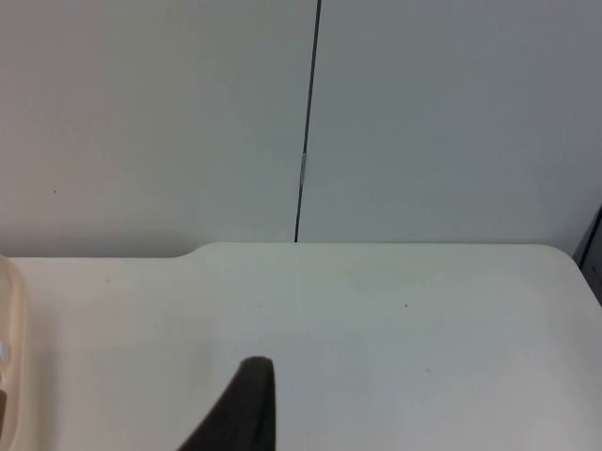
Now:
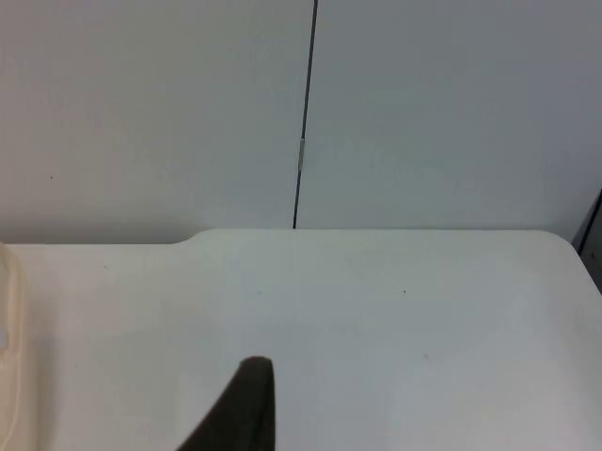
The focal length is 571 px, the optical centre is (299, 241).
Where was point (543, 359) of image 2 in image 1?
[545, 373]
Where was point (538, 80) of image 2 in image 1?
[538, 95]
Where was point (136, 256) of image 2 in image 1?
[138, 269]
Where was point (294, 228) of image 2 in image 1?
[296, 242]
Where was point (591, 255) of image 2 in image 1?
[592, 268]
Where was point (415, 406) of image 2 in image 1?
[417, 420]
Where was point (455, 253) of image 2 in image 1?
[457, 266]
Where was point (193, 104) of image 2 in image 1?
[196, 119]
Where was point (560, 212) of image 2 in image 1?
[560, 226]
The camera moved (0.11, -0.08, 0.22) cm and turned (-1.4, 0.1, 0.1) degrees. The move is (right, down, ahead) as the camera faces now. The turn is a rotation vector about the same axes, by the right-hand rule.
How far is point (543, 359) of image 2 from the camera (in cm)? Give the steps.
Same point in image 1: (545, 373)
Lens distortion: small
Without the rotation = (545, 373) rotated by (1.4, -0.1, -0.1) degrees = (543, 358)
Disparity in y = 358 − 359 = -1 px, too small to triangulate
Depth ≈ 64.0 cm
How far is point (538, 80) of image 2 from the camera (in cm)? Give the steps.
Same point in image 1: (538, 95)
Lens distortion: small
Without the rotation = (538, 95) rotated by (1.4, -0.1, -0.1) degrees = (538, 80)
Disparity in x = 538 − 538 = 0 px, too small to triangulate
Depth ≈ 64.8 cm
